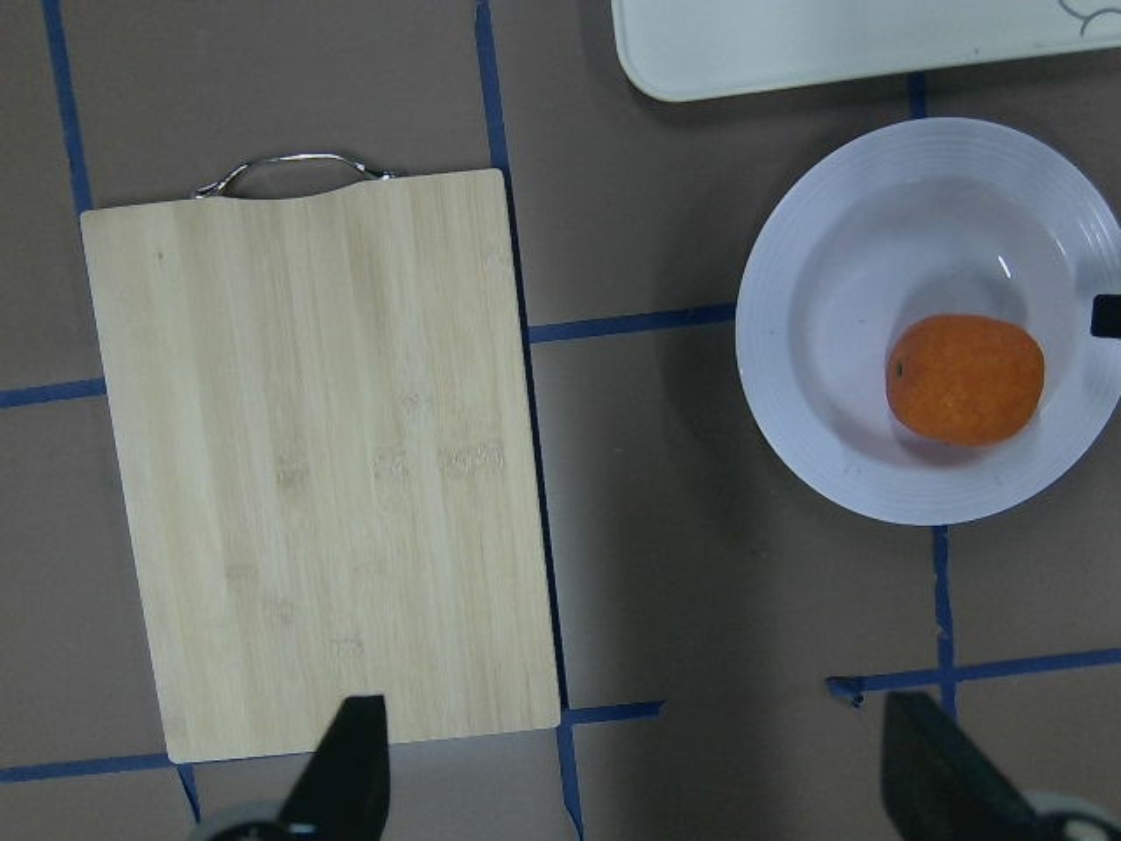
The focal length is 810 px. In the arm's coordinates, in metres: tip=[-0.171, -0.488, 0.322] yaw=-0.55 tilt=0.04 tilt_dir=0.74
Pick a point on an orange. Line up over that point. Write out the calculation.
Orange: pixel (964, 372)
Where the gripper would land: (585, 477)
Offset right in the image ≈ 0.193 m
Offset up in the image ≈ 0.061 m
Image right, in the arm's axes = (cos(yaw), sin(yaw)) = (cos(-0.55), sin(-0.55)) = (0.853, -0.523)
Image up, in the arm's axes = (-sin(yaw), cos(yaw)) = (0.523, 0.853)
Move = offset right × image right + offset up × image up = 0.193 × (0.853, -0.523) + 0.061 × (0.523, 0.853) = (0.197, -0.049) m
Goal = tip + move = (-0.171, -0.488) + (0.197, -0.049) = (0.026, -0.537) m
Length of the move = √(0.197² + (-0.049)²) = 0.203 m
Lined up already (within 0.02 m)? 0.203 ≥ 0.02, so no
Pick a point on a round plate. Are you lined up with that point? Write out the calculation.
Round plate: pixel (929, 218)
Where the gripper would land: (585, 477)
Offset right in the image ≈ 0.196 m
Offset up in the image ≈ 0.147 m
Image right, in the arm's axes = (cos(yaw), sin(yaw)) = (cos(-0.55), sin(-0.55)) = (0.853, -0.523)
Image up, in the arm's axes = (-sin(yaw), cos(yaw)) = (0.523, 0.853)
Move = offset right × image right + offset up × image up = 0.196 × (0.853, -0.523) + 0.147 × (0.523, 0.853) = (0.244, 0.023) m
Goal = tip + move = (-0.171, -0.488) + (0.244, 0.023) = (0.073, -0.465) m
Length of the move = √(0.244² + 0.023²) = 0.245 m
Lined up (within 0.02 m)? 0.245 ≥ 0.02, so no
